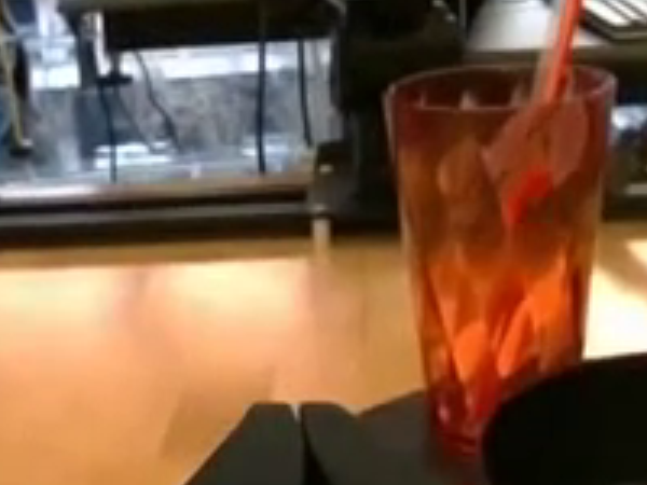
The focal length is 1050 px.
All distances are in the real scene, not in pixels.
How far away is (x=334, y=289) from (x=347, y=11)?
0.572ft

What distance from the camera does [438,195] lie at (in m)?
0.447

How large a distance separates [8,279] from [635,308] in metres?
0.404

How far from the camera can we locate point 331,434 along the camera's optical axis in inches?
3.77

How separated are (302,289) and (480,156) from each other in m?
0.254

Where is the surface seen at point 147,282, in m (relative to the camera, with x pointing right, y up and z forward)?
(-0.120, -0.027, 0.694)

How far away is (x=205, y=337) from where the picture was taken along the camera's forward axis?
1.983ft

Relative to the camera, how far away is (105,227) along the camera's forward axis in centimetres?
76.0

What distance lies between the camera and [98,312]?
0.649 m

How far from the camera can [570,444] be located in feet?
1.329

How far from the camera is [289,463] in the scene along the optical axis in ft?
0.285

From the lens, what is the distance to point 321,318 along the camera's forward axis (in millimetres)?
623

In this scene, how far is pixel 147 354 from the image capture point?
1.933ft

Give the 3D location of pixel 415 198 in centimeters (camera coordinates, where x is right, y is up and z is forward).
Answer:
(3.8, 1.8, 45.8)

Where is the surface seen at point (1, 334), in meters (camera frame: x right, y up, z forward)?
(-0.198, -0.057, 0.622)

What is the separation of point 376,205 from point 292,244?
0.065 meters
